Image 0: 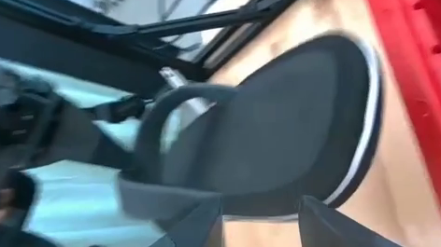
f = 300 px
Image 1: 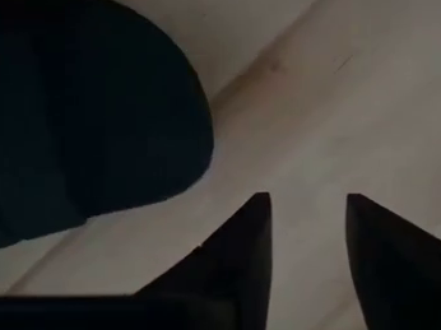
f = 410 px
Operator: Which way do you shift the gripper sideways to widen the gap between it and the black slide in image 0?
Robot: Left
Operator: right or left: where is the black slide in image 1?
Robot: Left
